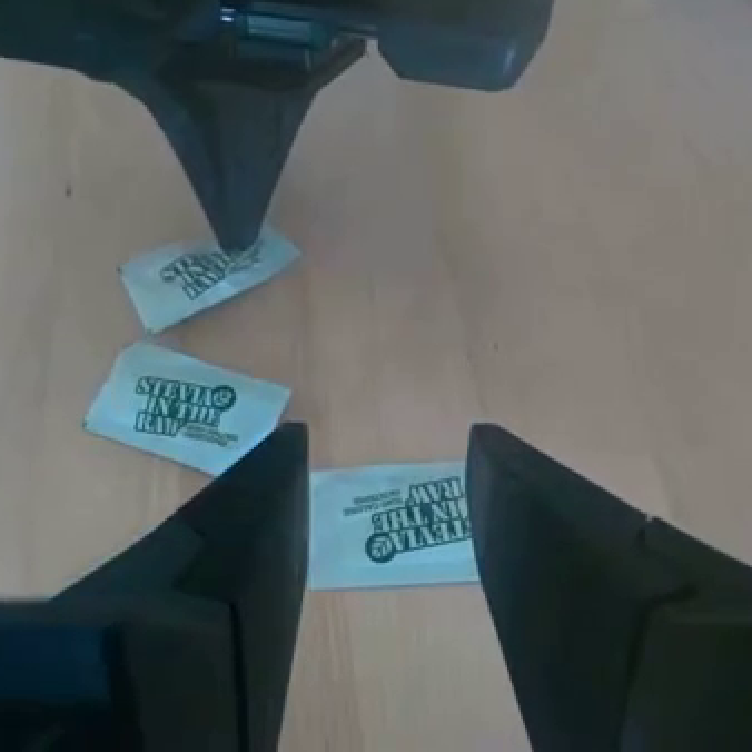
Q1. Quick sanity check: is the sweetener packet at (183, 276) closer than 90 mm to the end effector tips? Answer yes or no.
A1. no

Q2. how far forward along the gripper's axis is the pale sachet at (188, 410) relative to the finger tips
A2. 118 mm

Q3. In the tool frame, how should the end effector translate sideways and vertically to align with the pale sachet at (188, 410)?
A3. 53 mm to the left; 46 mm down

